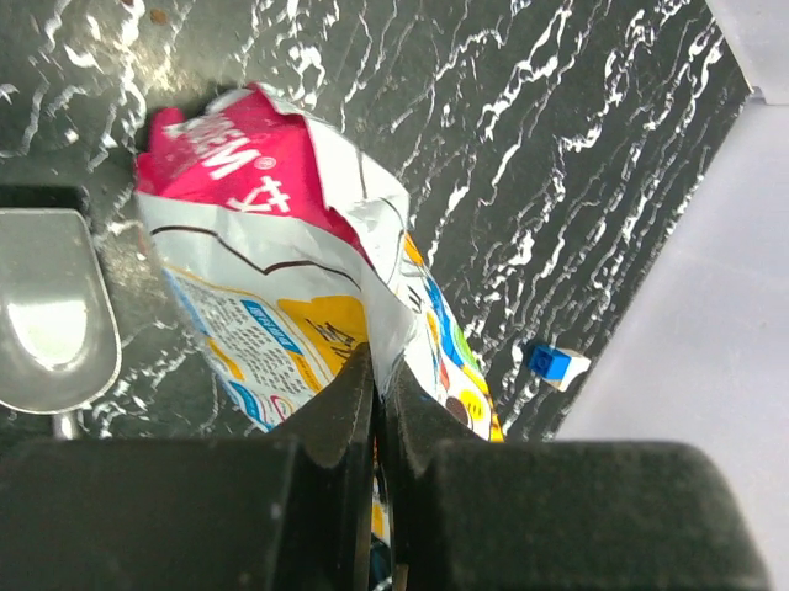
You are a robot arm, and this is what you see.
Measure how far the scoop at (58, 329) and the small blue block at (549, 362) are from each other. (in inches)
20.6
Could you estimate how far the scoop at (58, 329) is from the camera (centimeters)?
34.4
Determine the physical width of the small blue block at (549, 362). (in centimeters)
4.5
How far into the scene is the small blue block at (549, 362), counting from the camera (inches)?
24.2
